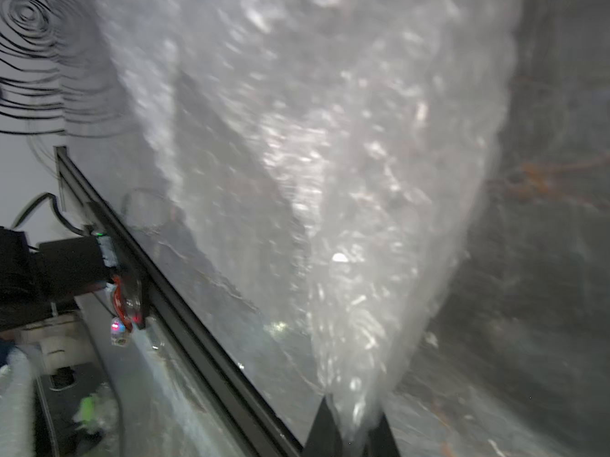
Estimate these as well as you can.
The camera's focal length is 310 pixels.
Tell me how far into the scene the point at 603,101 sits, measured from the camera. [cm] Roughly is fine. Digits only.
7
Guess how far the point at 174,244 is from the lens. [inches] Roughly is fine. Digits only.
11
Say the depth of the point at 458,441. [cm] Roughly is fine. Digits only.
11
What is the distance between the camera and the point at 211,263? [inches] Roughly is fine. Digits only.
9
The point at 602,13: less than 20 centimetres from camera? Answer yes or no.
Yes.
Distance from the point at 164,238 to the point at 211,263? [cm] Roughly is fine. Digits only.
9
